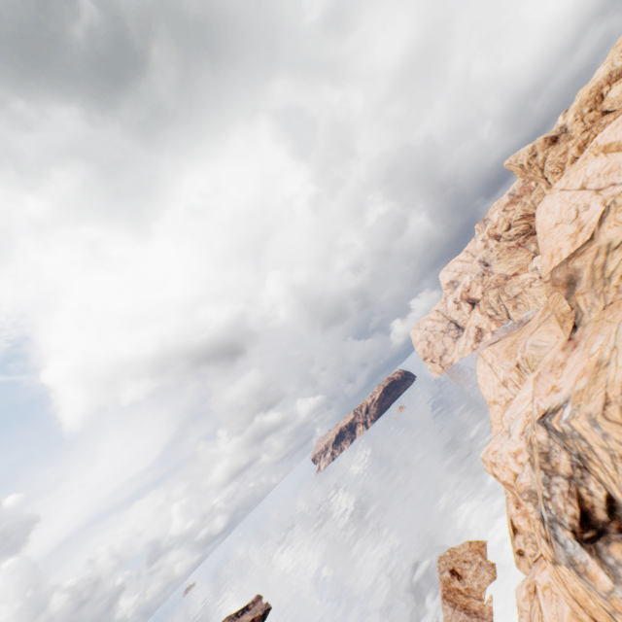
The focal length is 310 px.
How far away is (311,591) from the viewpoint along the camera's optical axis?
75.4 metres

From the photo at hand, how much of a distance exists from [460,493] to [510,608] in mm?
26831

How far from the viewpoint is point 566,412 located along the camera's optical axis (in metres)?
10.2

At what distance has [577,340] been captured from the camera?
38.4ft

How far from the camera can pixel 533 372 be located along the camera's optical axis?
2591 centimetres

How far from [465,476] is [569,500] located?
2446 inches

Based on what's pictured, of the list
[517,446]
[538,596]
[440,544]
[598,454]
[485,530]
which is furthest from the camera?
[440,544]

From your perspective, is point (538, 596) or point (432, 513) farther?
point (432, 513)

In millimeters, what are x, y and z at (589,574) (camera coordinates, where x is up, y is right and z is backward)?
(-8511, 8981, -10031)

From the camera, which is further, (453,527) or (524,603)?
(453,527)

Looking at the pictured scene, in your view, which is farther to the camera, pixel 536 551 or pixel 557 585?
pixel 536 551

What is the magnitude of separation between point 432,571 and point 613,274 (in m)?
51.9

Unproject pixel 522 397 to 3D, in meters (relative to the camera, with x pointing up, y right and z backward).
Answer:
(-6.94, 17.07, -25.11)

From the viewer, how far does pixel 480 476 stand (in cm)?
5825

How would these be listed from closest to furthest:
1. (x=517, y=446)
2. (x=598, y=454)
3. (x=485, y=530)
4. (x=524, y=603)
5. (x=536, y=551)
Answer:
1. (x=598, y=454)
2. (x=517, y=446)
3. (x=524, y=603)
4. (x=536, y=551)
5. (x=485, y=530)

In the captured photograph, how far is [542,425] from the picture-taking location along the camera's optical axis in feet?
37.8

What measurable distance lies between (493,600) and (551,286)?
37.3m

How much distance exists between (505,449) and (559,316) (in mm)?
14075

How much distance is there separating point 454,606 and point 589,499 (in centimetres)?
4027

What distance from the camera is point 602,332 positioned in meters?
10.4

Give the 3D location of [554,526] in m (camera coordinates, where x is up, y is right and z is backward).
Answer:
(-7.87, 8.90, -11.37)

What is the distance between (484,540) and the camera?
44.1 meters

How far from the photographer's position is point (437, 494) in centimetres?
6556
